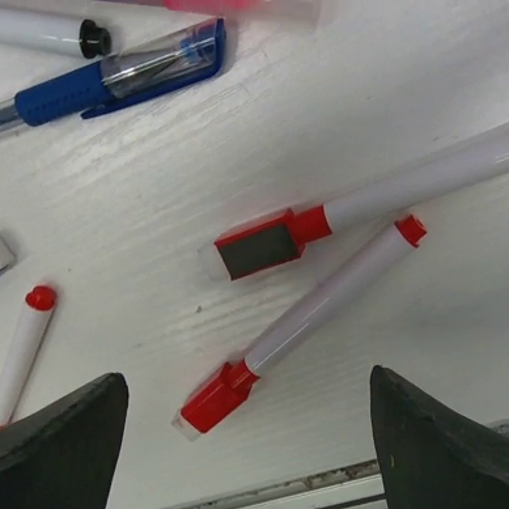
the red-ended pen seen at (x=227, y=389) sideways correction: left: 0.8 cm
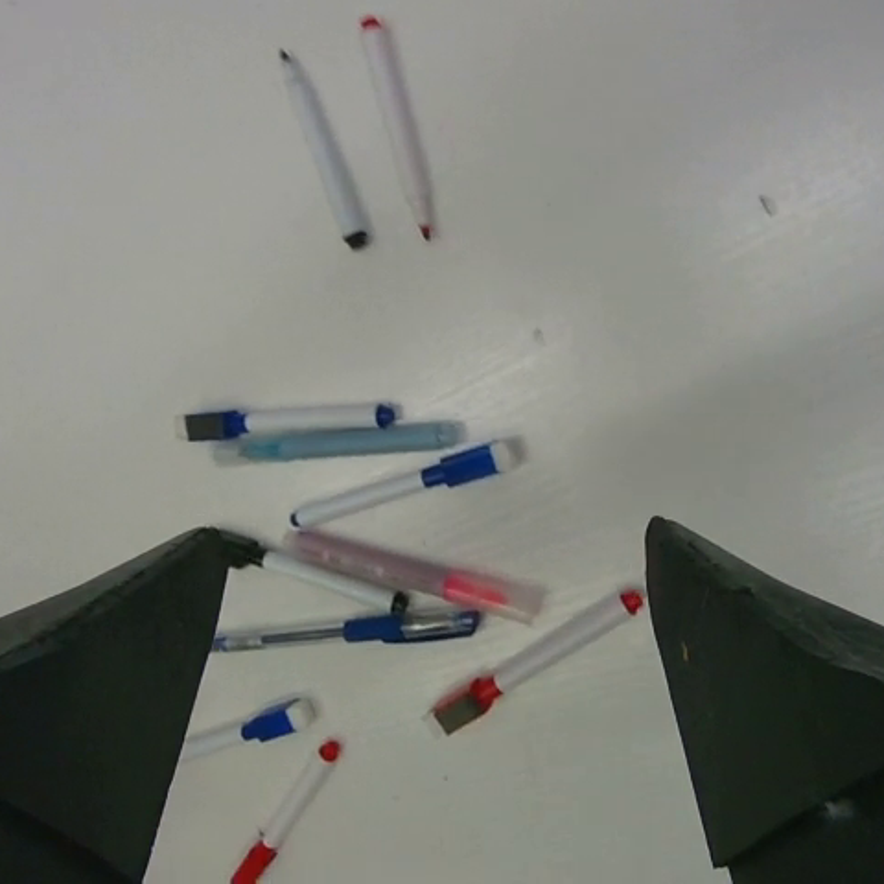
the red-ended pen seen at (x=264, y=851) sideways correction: left: 9.2 cm
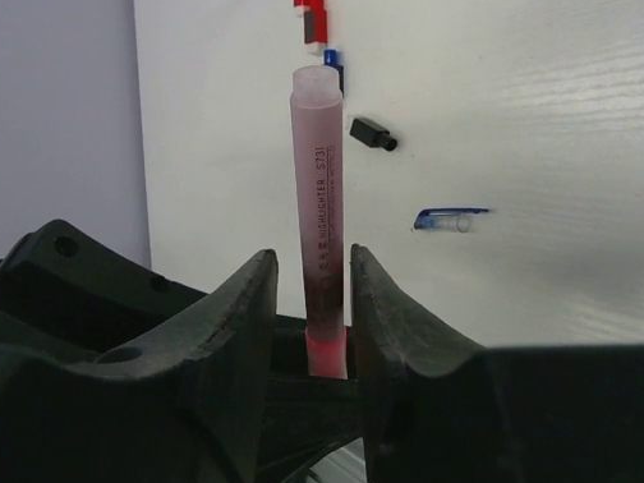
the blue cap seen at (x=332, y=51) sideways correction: right: 0.8 cm
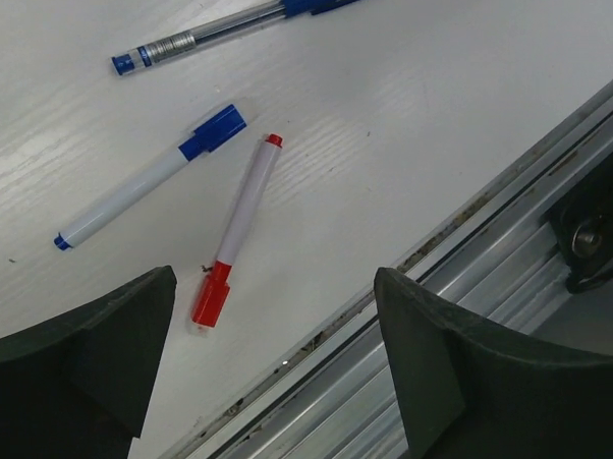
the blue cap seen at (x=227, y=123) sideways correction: left: 2.4 cm
